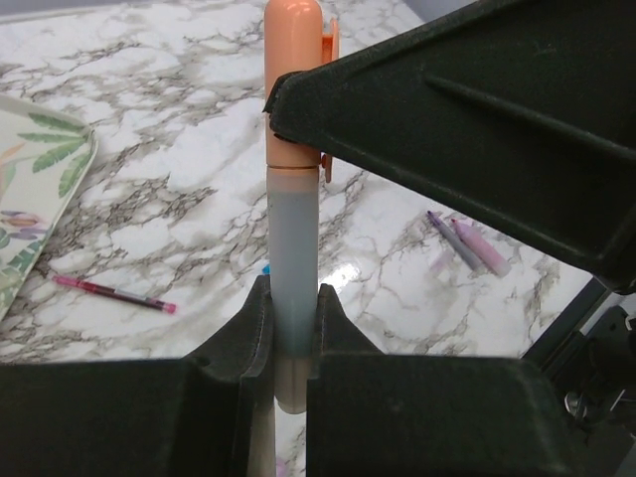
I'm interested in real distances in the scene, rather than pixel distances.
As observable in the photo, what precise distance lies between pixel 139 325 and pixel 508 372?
39.5cm

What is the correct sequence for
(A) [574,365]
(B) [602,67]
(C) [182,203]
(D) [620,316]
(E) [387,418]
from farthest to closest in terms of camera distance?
(D) [620,316]
(A) [574,365]
(C) [182,203]
(B) [602,67]
(E) [387,418]

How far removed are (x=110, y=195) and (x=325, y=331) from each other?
1.339 feet

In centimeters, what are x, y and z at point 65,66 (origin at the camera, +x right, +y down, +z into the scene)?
(-31.8, -22.1, 47.9)

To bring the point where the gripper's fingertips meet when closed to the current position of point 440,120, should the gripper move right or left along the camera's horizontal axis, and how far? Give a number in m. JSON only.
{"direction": "right", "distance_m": 0.035}

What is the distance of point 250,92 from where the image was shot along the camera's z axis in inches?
21.55

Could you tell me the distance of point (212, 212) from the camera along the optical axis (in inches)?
17.65

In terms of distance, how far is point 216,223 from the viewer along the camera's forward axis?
44.4 cm

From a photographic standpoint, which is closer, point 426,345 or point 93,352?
point 93,352

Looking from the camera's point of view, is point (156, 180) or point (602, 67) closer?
point (602, 67)

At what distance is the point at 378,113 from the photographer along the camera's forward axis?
0.094 m

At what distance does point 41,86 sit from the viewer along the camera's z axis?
0.457 metres

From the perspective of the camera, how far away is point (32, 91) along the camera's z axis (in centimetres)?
45.1

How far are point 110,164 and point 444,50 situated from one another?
0.443 m

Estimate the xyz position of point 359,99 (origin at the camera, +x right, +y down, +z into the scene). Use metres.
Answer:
(0.009, -0.034, 0.093)

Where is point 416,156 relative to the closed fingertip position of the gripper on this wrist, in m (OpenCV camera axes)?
(0.030, -0.040, -0.054)

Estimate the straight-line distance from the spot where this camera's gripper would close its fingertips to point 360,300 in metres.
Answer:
0.312

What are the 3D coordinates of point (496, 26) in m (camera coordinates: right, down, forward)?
(0.038, -0.047, 0.084)

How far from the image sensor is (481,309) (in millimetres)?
497

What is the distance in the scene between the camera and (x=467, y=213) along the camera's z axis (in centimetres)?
9.4

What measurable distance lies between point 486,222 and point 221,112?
0.488m

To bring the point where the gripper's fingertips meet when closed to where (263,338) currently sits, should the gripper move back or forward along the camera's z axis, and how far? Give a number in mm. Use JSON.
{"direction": "back", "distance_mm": 58}

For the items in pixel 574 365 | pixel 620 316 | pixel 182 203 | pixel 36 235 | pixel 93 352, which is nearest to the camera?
pixel 93 352

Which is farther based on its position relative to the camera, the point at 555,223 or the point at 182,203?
the point at 182,203

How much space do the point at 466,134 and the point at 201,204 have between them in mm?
397

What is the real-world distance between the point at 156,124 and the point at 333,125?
0.452m

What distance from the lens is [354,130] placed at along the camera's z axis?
96mm
